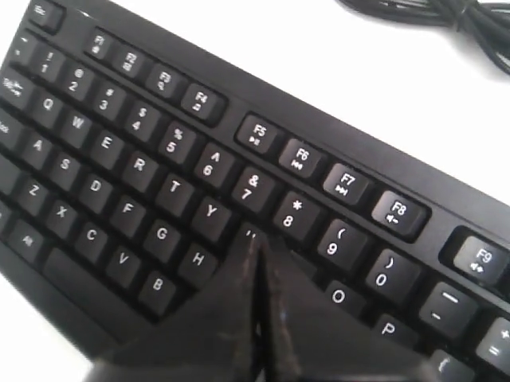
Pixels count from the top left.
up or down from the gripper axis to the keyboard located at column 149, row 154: Up.
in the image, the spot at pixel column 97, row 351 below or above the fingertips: Below.
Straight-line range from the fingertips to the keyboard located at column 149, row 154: 8.0 cm.
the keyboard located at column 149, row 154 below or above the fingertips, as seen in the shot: Above.
